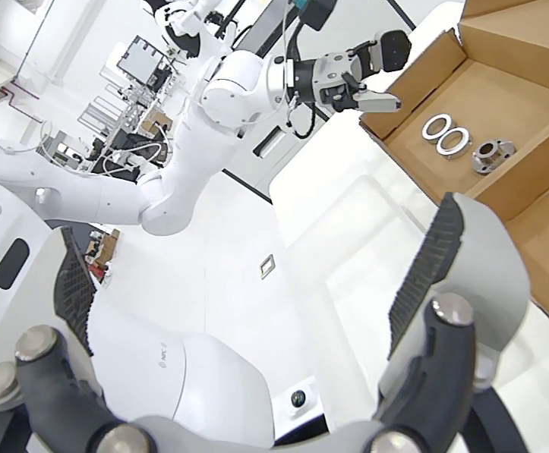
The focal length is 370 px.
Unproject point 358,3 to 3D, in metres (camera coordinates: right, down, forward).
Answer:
(0.230, -0.628, 0.980)

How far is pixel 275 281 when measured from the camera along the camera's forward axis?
2.050 meters

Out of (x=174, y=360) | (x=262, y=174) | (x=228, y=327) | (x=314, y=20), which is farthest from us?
(x=228, y=327)

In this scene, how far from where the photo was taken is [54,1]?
175.22 inches

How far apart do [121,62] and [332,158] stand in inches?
157.10

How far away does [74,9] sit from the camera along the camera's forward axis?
14.847 feet

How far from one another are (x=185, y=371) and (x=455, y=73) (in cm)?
66.6

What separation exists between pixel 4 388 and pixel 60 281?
0.029 metres

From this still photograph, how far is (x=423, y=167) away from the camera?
58.7 cm

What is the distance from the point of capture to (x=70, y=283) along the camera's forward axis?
0.099m

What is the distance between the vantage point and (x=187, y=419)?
0.472m

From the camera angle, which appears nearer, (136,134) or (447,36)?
(447,36)

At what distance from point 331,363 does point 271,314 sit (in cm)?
144.7

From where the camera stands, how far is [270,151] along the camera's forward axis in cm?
112.5

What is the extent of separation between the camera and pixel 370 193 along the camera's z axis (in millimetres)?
598

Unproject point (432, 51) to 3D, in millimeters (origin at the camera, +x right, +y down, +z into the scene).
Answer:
(274, -308, 621)

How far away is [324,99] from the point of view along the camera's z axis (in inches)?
18.44

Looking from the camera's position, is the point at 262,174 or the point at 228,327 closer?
the point at 262,174

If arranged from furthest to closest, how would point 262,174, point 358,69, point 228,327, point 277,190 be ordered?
point 228,327
point 262,174
point 277,190
point 358,69

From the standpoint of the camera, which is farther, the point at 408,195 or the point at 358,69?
the point at 408,195

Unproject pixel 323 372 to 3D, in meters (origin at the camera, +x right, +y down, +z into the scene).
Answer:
(0.061, 0.196, 0.497)

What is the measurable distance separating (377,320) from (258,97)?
352 mm

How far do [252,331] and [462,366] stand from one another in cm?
197.8
